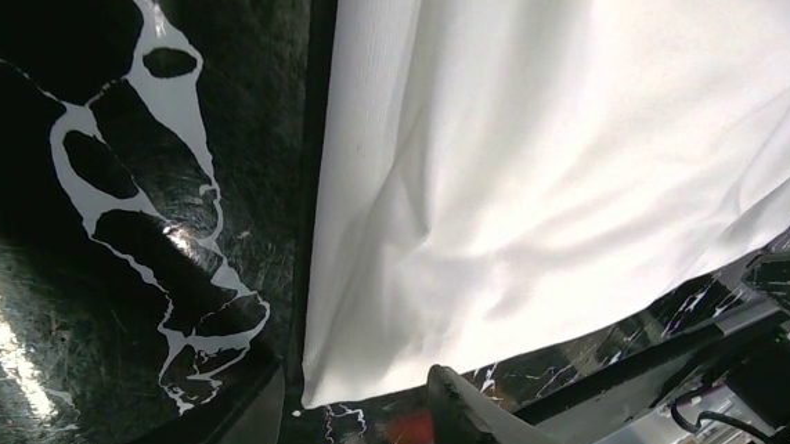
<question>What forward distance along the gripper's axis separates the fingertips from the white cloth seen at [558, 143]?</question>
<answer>~0.8 inches</answer>
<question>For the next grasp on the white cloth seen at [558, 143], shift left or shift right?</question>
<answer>right</answer>
